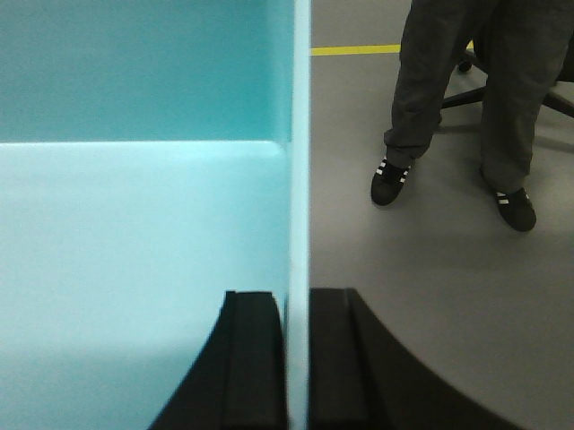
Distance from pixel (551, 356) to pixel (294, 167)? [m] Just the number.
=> 1.29
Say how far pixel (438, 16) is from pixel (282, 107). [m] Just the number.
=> 0.92
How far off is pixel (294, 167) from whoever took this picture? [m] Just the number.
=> 0.12
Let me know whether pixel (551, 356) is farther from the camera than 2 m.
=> no
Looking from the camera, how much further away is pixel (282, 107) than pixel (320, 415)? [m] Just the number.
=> 0.16
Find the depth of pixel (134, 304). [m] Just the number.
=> 0.23
